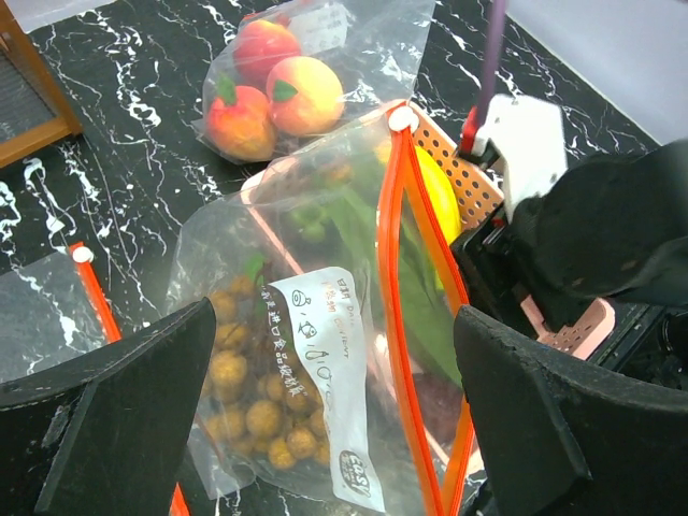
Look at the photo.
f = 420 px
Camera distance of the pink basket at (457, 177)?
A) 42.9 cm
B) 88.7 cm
A
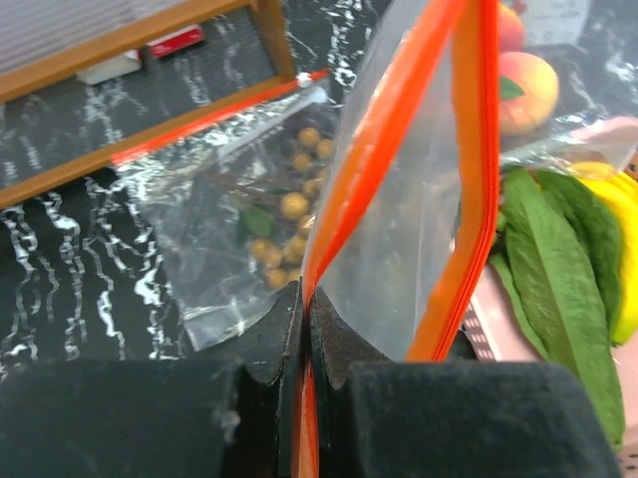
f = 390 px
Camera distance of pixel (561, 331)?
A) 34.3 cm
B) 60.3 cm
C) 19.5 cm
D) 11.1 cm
A
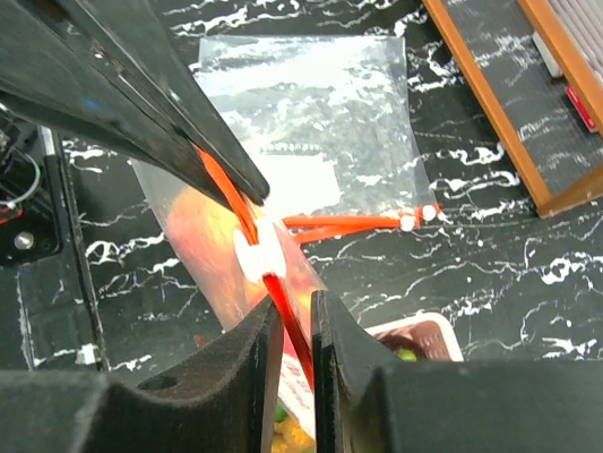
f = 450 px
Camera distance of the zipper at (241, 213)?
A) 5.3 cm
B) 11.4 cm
B
